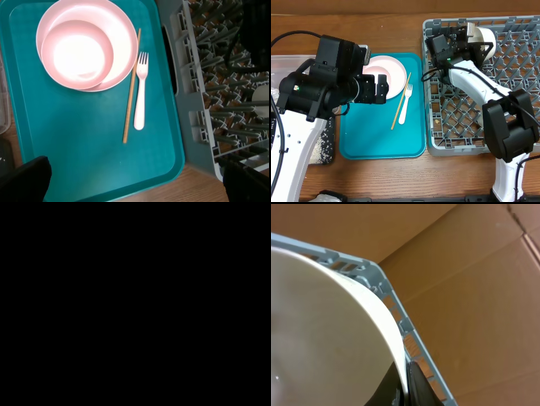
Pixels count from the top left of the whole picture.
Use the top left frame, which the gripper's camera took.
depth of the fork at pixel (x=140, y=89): 0.374 m
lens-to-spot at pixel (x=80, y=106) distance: 0.354 m
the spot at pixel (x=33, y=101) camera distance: 0.336 m
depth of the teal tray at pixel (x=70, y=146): 0.346 m
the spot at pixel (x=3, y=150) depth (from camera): 0.316 m
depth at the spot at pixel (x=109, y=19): 0.366 m
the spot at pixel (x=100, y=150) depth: 0.359 m
